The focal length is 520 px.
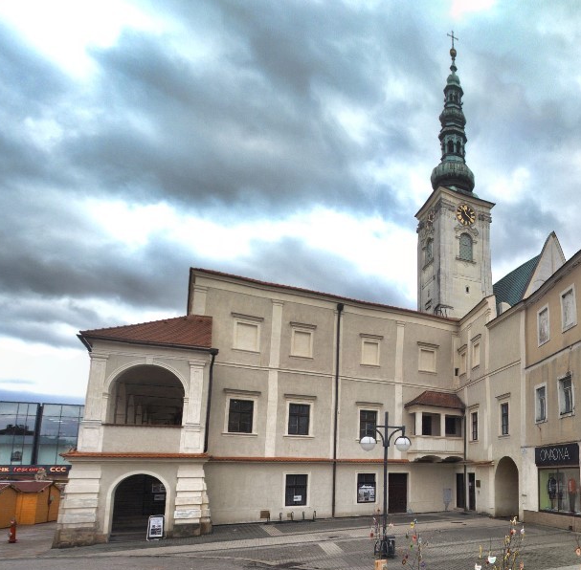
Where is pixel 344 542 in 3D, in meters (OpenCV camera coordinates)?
(1.96, 9.42, 19.15)

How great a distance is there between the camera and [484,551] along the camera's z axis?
641 inches

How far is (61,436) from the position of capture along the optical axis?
2868 inches

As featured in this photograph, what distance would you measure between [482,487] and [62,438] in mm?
63071

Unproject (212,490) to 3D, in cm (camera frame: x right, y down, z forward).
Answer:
(-364, 965, 2465)

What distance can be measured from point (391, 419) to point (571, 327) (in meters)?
11.7

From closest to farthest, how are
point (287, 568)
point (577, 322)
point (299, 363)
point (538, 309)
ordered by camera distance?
point (287, 568) → point (577, 322) → point (538, 309) → point (299, 363)

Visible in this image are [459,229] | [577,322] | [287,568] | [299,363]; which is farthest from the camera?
[459,229]

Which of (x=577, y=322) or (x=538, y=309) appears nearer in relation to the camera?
(x=577, y=322)

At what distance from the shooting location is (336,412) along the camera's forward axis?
28.4 m

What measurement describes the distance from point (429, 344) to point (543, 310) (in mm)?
8971

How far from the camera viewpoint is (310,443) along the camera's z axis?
27.4 m

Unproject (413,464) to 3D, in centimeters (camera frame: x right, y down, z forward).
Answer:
(678, 994, 2898)

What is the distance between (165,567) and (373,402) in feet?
53.7

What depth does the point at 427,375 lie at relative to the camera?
31.2 metres

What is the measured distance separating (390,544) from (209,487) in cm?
1139

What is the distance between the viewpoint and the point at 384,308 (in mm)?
30900

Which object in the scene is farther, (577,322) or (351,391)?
(351,391)

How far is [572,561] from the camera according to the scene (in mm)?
14276

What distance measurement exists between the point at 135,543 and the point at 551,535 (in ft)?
50.1

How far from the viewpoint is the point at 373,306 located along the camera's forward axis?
3067cm

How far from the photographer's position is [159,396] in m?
30.4

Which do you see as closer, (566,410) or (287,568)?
(287,568)
